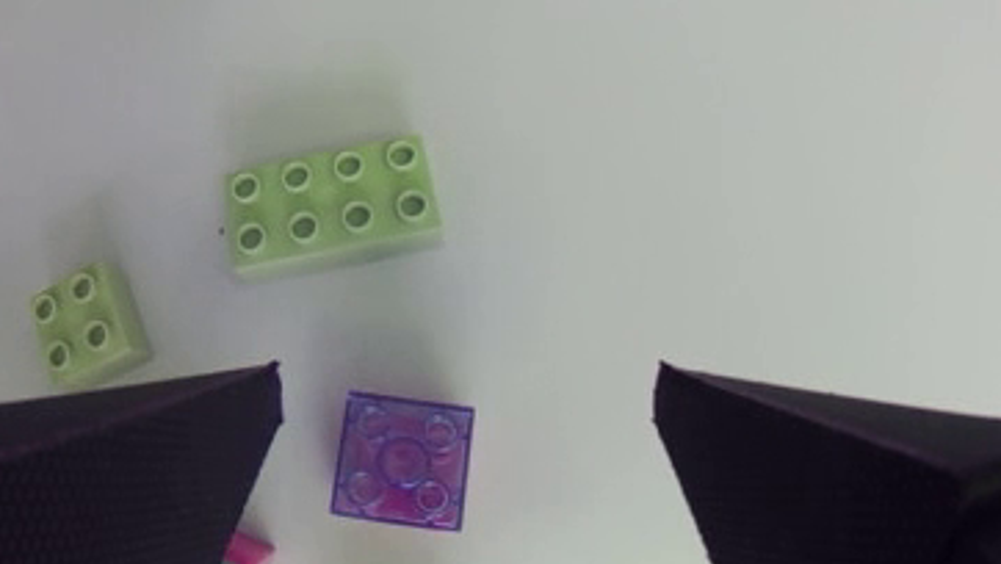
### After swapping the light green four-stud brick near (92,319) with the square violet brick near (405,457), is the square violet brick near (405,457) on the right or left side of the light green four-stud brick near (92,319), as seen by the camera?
left

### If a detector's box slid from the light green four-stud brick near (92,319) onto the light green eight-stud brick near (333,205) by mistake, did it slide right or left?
right

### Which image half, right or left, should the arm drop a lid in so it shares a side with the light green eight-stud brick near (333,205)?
left

